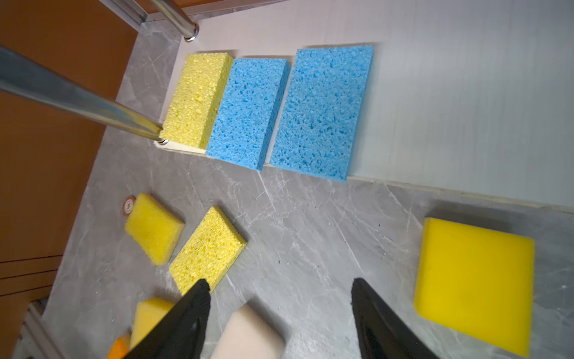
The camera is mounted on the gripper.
Pulling the yellow smooth sponge near x=475, y=277 toward the side edge of the photo it's farthest from: left or right? Answer: Left.
If things can only be pushed rightward in the camera's view, which of the yellow smooth sponge near x=475, y=277 or the blue sponge near x=317, y=125 should be pushed to widen the gap between them? Answer: The yellow smooth sponge.
